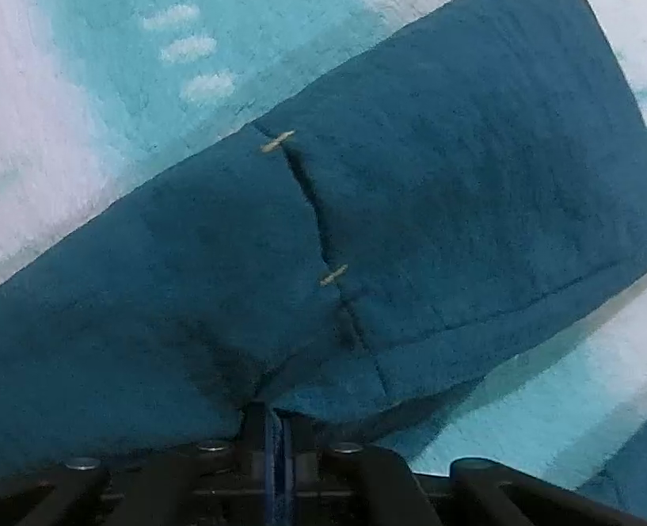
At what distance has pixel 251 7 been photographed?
0.577 ft

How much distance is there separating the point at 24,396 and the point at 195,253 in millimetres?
49

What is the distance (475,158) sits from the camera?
0.144 m

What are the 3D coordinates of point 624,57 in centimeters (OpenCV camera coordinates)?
(11.9, -8.1, 19.9)

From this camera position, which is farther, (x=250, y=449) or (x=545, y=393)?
(x=545, y=393)

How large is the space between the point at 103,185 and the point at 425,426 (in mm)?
107

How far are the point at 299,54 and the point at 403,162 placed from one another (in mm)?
60

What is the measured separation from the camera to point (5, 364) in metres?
0.109

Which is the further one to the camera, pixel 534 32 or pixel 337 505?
pixel 534 32

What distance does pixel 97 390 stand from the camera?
112 millimetres

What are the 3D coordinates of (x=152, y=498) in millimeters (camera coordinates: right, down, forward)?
(-24, 34, 77)

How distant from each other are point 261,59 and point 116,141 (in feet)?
0.166

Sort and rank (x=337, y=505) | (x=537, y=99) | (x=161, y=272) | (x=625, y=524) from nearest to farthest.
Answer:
(x=625, y=524)
(x=337, y=505)
(x=161, y=272)
(x=537, y=99)

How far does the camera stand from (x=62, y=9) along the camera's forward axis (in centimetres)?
16.1

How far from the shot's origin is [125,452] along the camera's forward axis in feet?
0.366

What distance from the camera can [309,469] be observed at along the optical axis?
0.098 metres

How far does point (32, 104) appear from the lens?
0.152 meters

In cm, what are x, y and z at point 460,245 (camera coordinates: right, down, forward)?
(3.3, -0.4, 13.9)

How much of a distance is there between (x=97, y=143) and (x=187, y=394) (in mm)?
79

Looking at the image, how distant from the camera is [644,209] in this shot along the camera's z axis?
151 millimetres

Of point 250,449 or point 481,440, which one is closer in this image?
point 250,449

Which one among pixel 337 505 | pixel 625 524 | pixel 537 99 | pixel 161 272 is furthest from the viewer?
pixel 537 99

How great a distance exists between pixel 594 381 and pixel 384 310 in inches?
3.33
